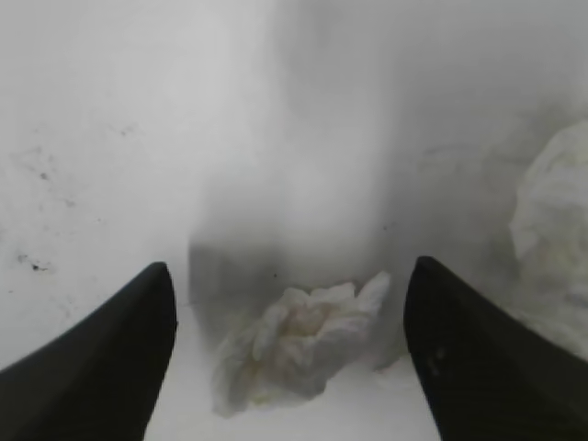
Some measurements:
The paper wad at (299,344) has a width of 5 cm.
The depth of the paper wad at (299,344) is 13 cm.
